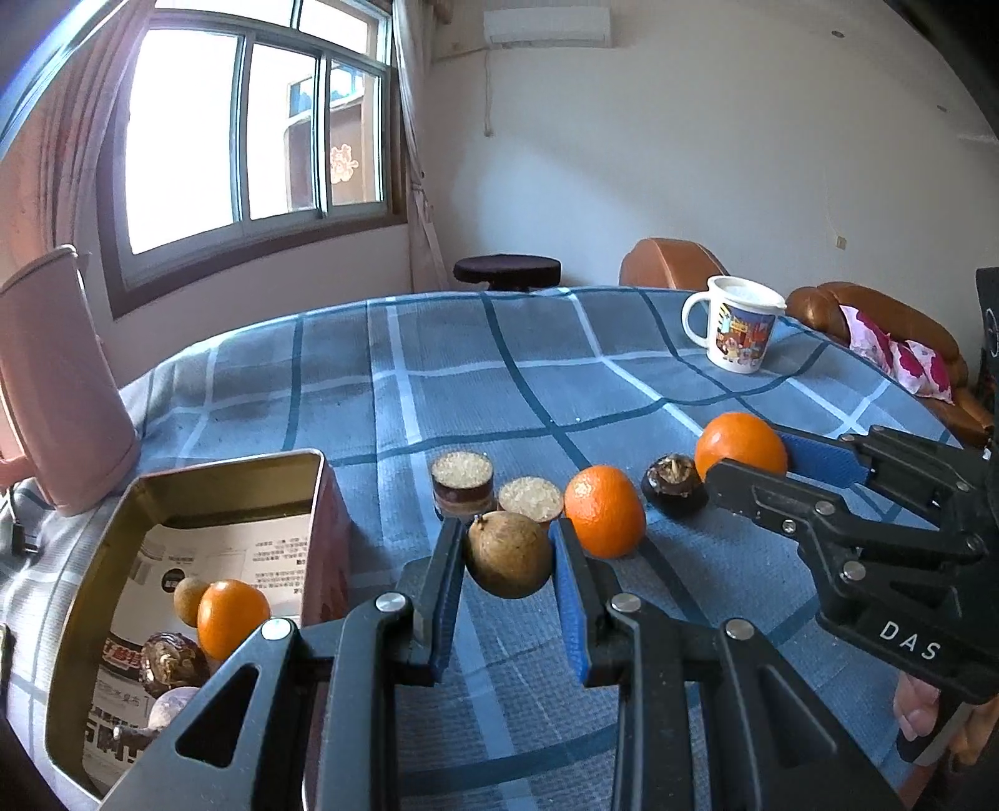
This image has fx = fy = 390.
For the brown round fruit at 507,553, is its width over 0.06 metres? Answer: no
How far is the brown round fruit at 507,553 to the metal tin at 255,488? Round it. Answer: around 0.17 metres
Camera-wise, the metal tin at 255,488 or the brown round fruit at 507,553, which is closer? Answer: the brown round fruit
